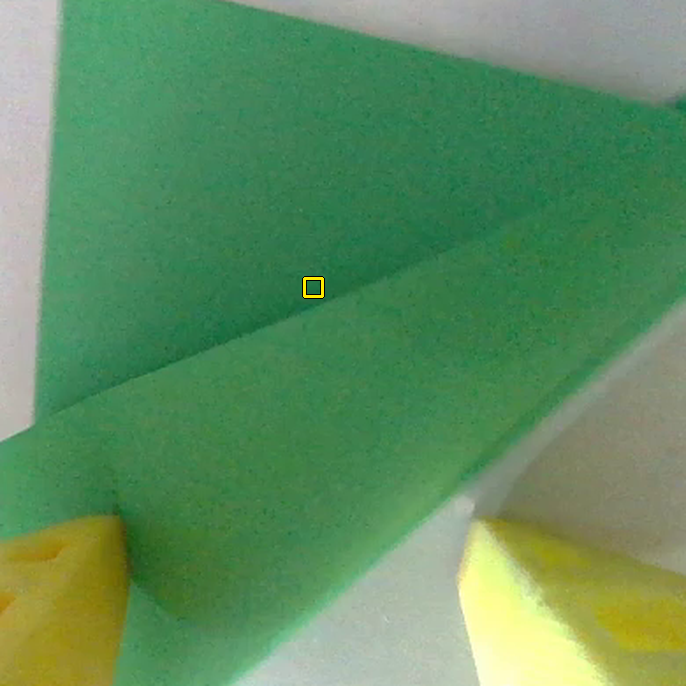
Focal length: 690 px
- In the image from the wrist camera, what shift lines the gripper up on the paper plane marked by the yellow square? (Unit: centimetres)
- Right 0.1 cm and up 3.5 cm
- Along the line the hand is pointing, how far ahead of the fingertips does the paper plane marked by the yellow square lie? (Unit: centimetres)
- Approx. 0.9 cm
